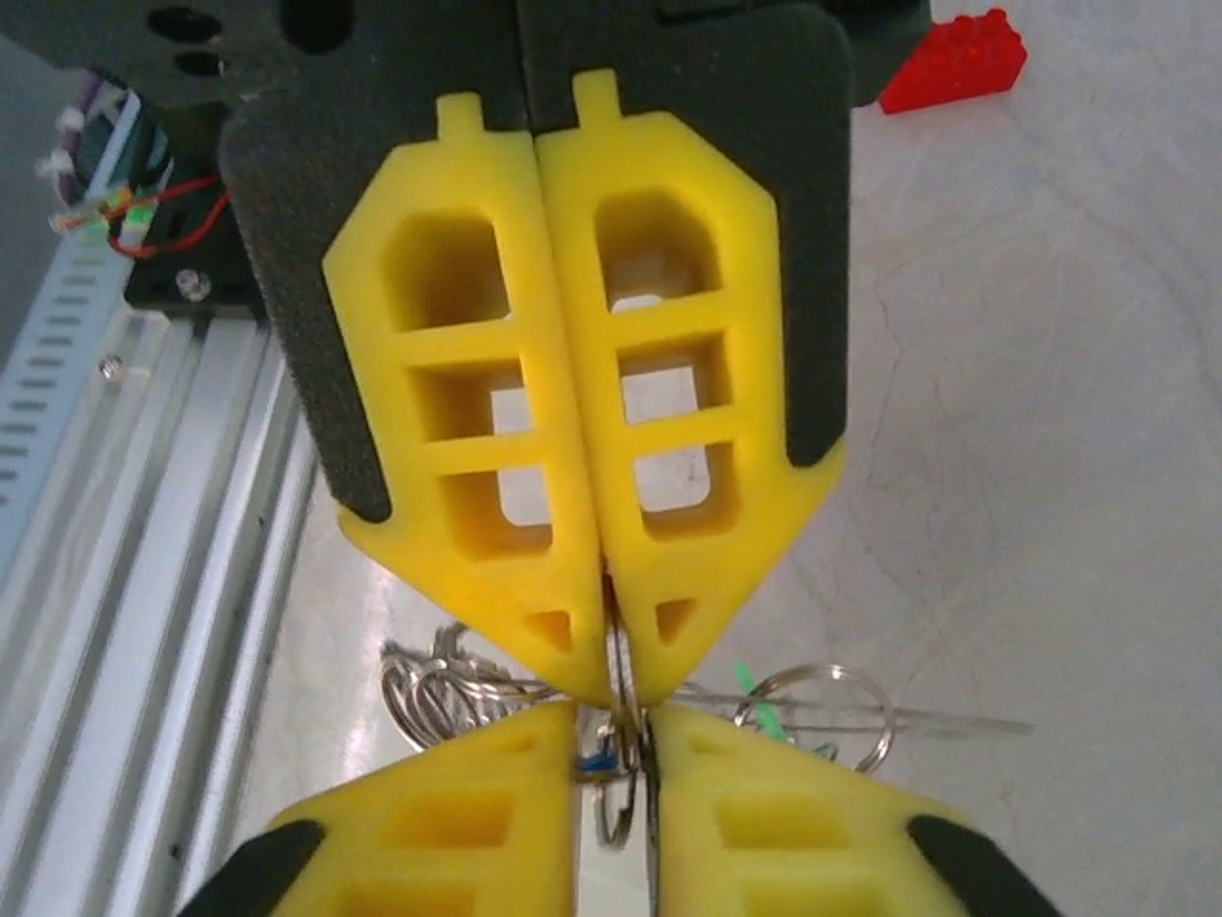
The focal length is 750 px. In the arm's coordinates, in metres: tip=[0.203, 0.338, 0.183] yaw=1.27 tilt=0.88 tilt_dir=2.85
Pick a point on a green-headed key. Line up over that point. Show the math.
Green-headed key: pixel (758, 696)
Going straight down, the gripper lands at: (614, 744)
Offset right in the picture ≈ 0.047 m
Offset up in the picture ≈ 0.024 m
Picture right, in the arm's axes = (cos(yaw), sin(yaw)) = (cos(1.27), sin(1.27)) = (0.296, 0.955)
Picture up, in the arm's axes = (-sin(yaw), cos(yaw)) = (-0.955, 0.296)
Move = offset right * picture right + offset up * picture up = 0.047 * (0.296, 0.955) + 0.024 * (-0.955, 0.296) = (-0.009, 0.052) m
Goal = tip + move = (0.203, 0.338) + (-0.009, 0.052) = (0.194, 0.390) m
Length of the move = sqrt((-0.009)^2 + 0.052^2) = 0.053 m
Already lined up (within 0.02 m)? 0.053 >= 0.02, so no
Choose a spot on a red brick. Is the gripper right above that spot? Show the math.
Red brick: pixel (955, 62)
Going straight down, the gripper lands at: (614, 744)
Offset right in the picture ≈ 0.160 m
Offset up in the picture ≈ 0.300 m
Picture right, in the arm's axes = (cos(yaw), sin(yaw)) = (cos(1.27), sin(1.27)) = (0.296, 0.955)
Picture up, in the arm's axes = (-sin(yaw), cos(yaw)) = (-0.955, 0.296)
Move = offset right * picture right + offset up * picture up = 0.160 * (0.296, 0.955) + 0.300 * (-0.955, 0.296) = (-0.239, 0.242) m
Goal = tip + move = (0.203, 0.338) + (-0.239, 0.242) = (-0.036, 0.580) m
Length of the move = sqrt((-0.239)^2 + 0.242^2) = 0.340 m
Lined up (within 0.02 m)? 0.340 >= 0.02, so no
